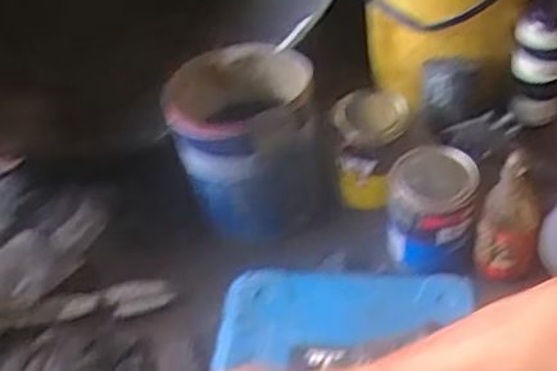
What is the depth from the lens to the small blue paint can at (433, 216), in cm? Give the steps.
Edges: (433, 145), (433, 272)
True size across the line of sight ≈ 15.4 cm
Apparent size = 272 - 145 = 127 px
Focal length ≈ 730 px
Distance from the camera = focal length × true size / apparent size = 730 × 15.4 / 127 = 88.5 cm
